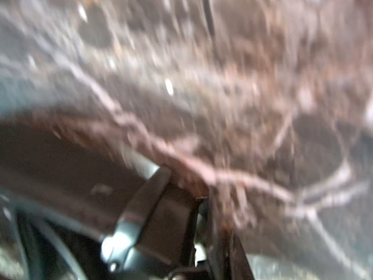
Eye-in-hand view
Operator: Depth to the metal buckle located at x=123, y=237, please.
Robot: Approx. 7.2 cm.
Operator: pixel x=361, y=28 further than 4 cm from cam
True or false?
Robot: True.
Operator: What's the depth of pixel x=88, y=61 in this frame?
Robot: Approx. 9.0 cm.
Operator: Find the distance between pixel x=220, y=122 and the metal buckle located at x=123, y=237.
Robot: Approx. 5.5 cm.
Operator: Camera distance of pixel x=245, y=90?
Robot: Approx. 7.4 cm.
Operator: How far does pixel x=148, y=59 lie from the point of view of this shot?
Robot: Approx. 8.1 cm.
